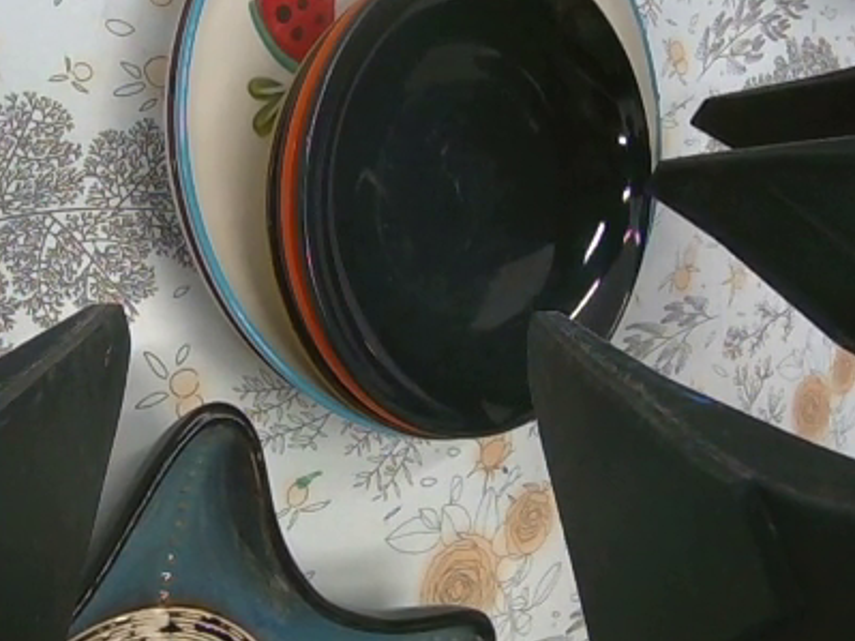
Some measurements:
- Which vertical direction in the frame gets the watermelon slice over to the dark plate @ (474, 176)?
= down
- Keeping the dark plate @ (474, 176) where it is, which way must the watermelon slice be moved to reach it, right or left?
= right
